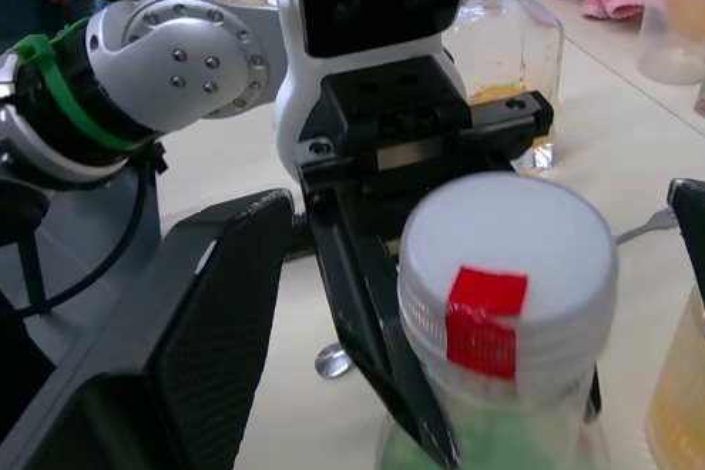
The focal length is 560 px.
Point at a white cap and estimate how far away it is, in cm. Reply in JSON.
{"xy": [516, 224], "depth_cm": 9.4}
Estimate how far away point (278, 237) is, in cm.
9.2
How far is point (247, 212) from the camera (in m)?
0.082
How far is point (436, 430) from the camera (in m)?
0.101
